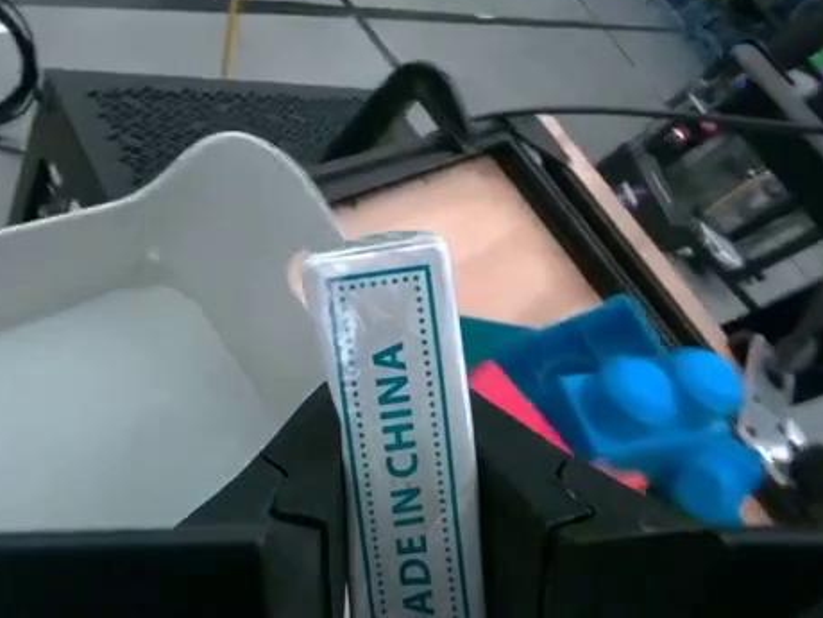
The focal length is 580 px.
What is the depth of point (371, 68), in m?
2.294
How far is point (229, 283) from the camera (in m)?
0.217
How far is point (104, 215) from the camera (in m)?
0.166
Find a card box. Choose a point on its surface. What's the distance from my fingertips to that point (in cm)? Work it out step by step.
Where the fingertips would meet: at (389, 402), depth ~ 11.0 cm
Card box: at (398, 513), depth ~ 7.4 cm
Ahead = object depth - fingertip depth = 7.4 - 11.0 = -3.6 cm
Right of the fingertips ~ -0.2 cm
Down from the fingertips ~ 0.8 cm
Total distance = sqrt(ahead**2 + right**2 + down**2) = sqrt((-3.6)**2 + (-0.2)**2 + 0.8**2) = 3.7 cm
